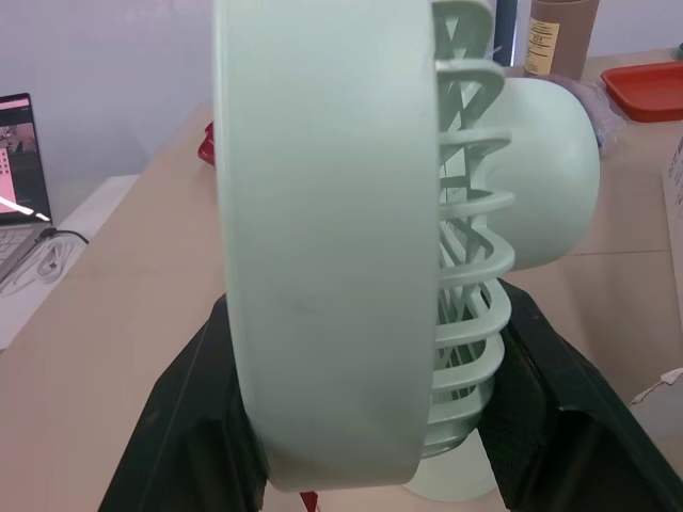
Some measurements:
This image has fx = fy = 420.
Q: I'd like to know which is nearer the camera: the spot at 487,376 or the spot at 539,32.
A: the spot at 487,376
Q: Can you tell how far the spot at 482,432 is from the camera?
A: 7.4 cm
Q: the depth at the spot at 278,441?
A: 6.1 cm
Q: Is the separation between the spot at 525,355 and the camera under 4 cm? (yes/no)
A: no
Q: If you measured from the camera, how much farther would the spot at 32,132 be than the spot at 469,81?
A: 59.0 cm
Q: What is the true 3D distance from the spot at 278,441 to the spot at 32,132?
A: 79.2 cm
